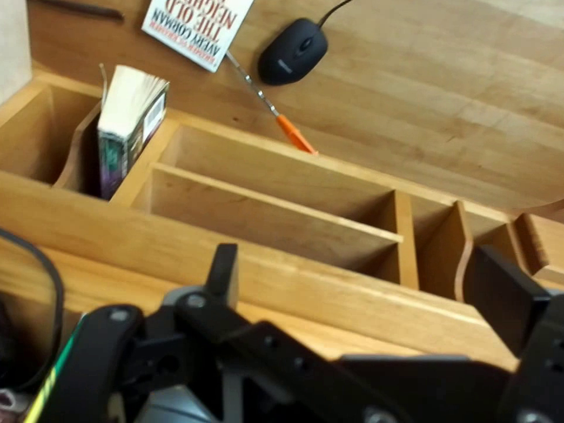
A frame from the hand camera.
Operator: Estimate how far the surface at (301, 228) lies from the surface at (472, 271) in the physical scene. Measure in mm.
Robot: Estimated: 300 mm.
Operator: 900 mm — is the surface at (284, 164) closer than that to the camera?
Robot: Yes.
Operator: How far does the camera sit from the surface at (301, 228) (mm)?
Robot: Its depth is about 455 mm.
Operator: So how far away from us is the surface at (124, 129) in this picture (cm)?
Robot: Maybe 38.3 cm.
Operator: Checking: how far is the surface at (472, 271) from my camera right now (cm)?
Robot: The depth is 15.9 cm.
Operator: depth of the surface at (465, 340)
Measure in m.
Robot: The depth is 0.324 m.
